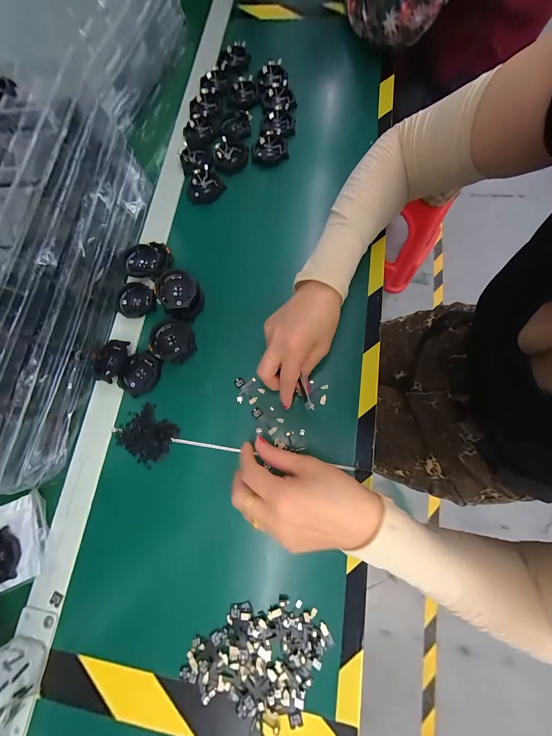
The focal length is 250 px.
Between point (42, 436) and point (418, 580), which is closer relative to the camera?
point (418, 580)

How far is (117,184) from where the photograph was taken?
1.108 feet

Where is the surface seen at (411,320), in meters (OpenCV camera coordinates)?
(0.261, -0.092, 0.488)

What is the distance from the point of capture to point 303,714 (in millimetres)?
227

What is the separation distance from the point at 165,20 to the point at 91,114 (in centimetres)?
33.7

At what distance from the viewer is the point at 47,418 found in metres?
0.275

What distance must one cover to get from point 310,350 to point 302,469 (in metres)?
0.109

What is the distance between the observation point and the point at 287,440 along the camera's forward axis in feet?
0.918

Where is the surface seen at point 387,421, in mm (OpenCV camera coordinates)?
(187, 89, 424)

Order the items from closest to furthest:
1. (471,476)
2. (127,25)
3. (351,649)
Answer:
(351,649)
(471,476)
(127,25)

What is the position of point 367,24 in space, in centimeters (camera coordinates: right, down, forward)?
(15.0, -56.8, 41.7)

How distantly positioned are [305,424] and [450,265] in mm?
1307

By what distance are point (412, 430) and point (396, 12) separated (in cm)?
62.1

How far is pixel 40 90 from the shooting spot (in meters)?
0.282

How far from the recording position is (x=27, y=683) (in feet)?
0.763

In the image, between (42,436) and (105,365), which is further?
(105,365)

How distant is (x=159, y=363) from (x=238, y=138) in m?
0.381

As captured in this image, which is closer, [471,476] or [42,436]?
[42,436]

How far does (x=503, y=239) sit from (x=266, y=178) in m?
1.280

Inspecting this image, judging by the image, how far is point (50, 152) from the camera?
25.8 cm

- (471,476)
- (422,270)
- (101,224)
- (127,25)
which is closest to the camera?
(101,224)

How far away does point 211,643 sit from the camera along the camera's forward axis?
241mm

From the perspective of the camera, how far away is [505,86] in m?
0.195
